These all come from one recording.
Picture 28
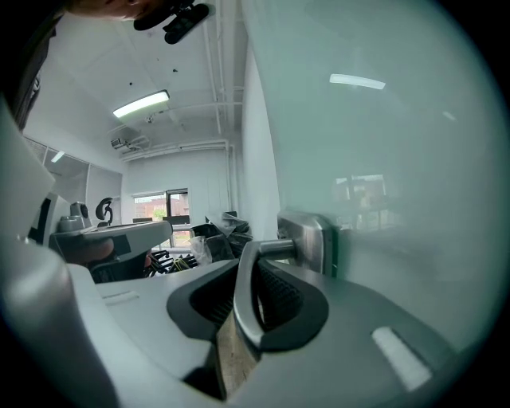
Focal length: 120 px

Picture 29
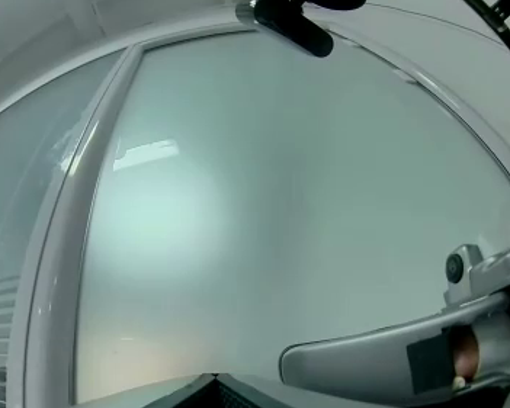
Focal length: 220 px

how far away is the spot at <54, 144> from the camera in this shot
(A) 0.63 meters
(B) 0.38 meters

(B)

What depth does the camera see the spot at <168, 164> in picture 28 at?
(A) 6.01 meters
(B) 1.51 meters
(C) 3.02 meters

(C)

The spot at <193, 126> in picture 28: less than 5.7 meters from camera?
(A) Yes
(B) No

(A)

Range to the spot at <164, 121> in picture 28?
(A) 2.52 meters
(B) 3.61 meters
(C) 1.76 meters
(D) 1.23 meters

(A)

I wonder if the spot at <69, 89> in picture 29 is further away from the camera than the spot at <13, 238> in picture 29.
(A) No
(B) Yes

(B)

